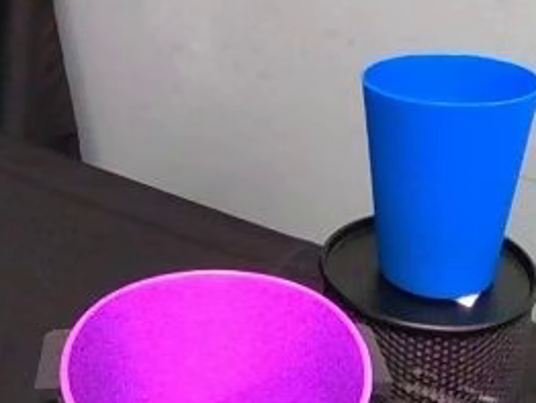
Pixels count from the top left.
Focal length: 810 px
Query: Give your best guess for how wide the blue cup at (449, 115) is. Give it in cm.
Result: 5.0 centimeters.
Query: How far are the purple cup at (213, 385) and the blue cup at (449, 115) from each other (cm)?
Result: 14.6 centimeters.
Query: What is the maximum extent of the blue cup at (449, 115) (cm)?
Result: 9.6 centimeters.
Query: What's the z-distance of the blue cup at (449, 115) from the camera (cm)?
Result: 27.2 centimeters.
